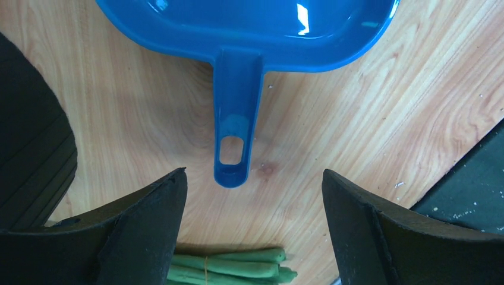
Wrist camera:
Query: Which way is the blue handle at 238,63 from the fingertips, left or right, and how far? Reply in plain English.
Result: In the left-right direction, the blue handle at 238,63 is displaced from the claw by 0.7 cm left.
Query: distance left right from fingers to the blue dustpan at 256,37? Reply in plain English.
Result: The lateral offset of the blue dustpan at 256,37 from the gripper fingertips is 0.1 cm right.
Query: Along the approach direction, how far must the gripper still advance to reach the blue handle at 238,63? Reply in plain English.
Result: In the gripper's forward direction, the gap from the tips to the blue handle at 238,63 measures 1.8 cm.
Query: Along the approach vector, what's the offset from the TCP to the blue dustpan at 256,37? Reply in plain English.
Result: Measured along the approach axis, the fingertips are short of the blue dustpan at 256,37 by 3.7 cm.
